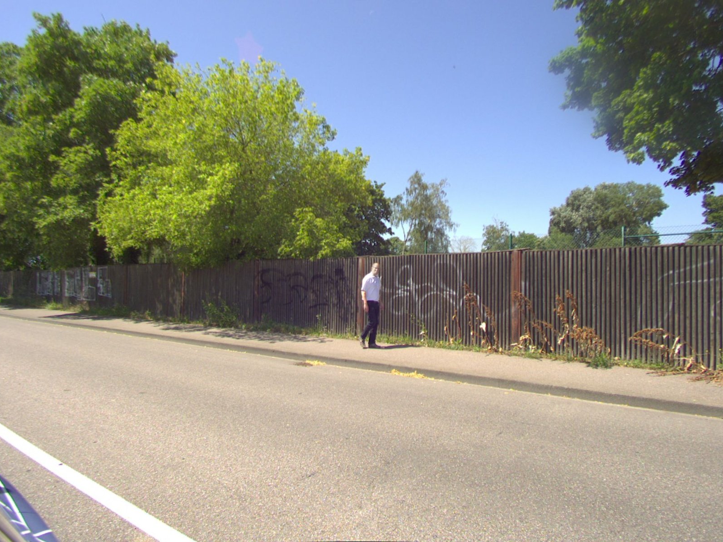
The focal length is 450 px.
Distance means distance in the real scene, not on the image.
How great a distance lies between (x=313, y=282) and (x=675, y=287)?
326 inches

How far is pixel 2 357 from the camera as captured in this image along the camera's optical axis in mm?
9441

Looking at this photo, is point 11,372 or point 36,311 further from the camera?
point 36,311

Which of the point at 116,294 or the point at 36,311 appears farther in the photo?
the point at 36,311

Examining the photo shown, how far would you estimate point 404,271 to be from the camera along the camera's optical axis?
35.6 feet

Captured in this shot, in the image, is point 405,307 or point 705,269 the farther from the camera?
point 405,307

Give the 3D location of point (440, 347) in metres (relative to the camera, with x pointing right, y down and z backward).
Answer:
(1.73, 1.61, -9.81)

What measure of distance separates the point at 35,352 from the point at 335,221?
776cm

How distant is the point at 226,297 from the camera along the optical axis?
14749 millimetres

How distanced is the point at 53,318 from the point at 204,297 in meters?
7.57

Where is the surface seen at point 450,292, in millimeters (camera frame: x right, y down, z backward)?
(1990, 456, -10092)

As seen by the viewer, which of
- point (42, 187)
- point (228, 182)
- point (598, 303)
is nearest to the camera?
point (598, 303)

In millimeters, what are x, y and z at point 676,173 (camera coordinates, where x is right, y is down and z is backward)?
(10516, -3157, -14981)

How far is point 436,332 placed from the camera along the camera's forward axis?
403 inches

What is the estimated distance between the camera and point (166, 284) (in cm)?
1692

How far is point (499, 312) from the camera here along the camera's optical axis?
936 cm

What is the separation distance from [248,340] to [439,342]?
15.9 ft

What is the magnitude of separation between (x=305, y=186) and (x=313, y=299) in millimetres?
4616

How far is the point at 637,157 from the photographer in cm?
1284

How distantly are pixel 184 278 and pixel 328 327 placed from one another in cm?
692

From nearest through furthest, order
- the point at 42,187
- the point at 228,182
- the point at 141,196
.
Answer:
the point at 228,182, the point at 141,196, the point at 42,187

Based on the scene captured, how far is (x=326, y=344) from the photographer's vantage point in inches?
421

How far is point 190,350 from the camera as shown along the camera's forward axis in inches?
425
